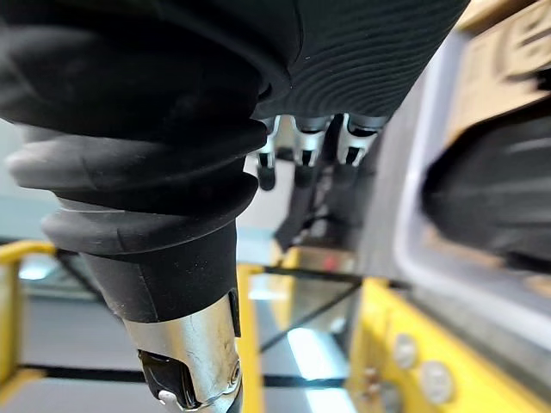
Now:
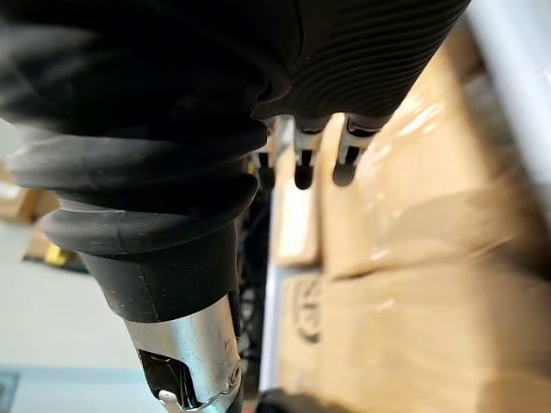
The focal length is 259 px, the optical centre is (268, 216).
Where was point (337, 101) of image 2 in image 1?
on the gripper
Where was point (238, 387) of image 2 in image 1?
on the gripper
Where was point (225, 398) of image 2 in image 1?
on the gripper
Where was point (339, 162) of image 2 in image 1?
on the gripper
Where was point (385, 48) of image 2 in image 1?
on the gripper
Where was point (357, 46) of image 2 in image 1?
on the gripper
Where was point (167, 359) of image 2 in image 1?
on the gripper
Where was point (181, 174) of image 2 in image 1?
on the gripper
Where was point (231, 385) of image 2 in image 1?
on the gripper
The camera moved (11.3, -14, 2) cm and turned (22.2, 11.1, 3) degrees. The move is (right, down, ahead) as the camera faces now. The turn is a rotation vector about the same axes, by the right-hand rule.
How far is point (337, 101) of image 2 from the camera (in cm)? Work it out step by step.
Match in image 1: it moves with the camera, so can't triangulate
Depth: about 8.2 cm
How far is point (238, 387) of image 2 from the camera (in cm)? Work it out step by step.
Match in image 1: it moves with the camera, so can't triangulate
Depth: about 10.5 cm
